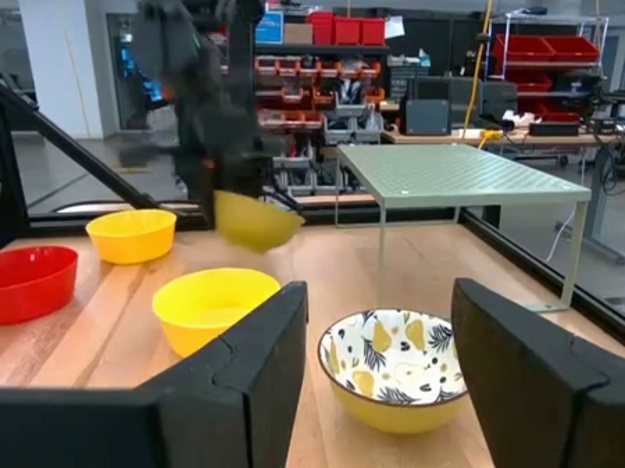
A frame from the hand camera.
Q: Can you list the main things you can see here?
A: Bowls, green rack, wooden table, gripper fingers, robot arm, storage bins
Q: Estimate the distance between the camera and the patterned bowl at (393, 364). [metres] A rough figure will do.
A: 0.37 m
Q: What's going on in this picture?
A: A camera looks past dark gripper fingers at a wooden tabletop with several bowls and a small green rack, while a blurry robot arm holds something yellow in a workshop.
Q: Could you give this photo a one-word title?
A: Bowls
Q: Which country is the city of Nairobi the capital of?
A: Kenya
